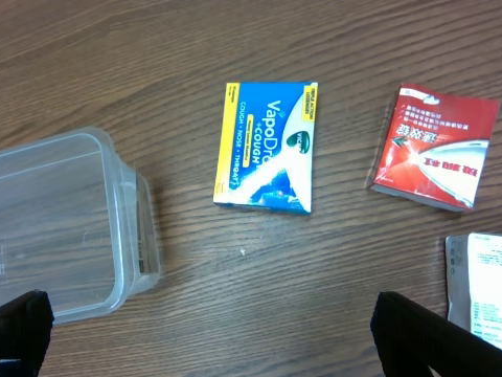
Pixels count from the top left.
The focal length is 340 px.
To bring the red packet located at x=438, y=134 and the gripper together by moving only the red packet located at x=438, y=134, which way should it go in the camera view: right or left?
left

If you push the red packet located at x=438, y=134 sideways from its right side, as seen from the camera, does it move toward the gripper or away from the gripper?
toward the gripper

